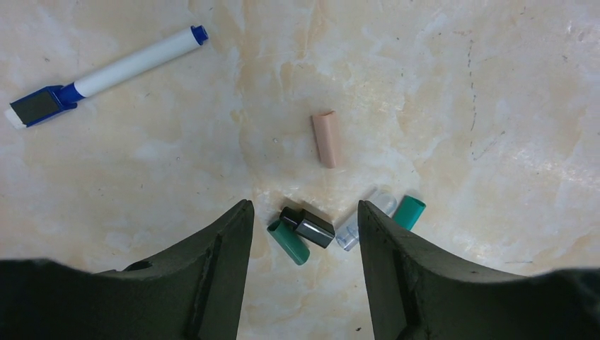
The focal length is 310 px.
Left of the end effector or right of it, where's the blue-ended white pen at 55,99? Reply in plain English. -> Aligning the TCP with the blue-ended white pen at 55,99 requires a shift to the left.
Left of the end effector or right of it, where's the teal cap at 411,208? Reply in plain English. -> Aligning the TCP with the teal cap at 411,208 requires a shift to the right.
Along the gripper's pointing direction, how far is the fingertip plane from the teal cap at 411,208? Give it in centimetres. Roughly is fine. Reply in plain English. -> The gripper's remaining advance to be level with the teal cap at 411,208 is 2 centimetres.
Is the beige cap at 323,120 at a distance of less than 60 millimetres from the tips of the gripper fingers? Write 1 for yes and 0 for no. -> 1
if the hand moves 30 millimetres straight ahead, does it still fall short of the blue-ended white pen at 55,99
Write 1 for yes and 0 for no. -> 1
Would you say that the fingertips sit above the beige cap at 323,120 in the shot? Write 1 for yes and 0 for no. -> 0.
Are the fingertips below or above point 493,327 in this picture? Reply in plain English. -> In the picture, the fingertips are above point 493,327.
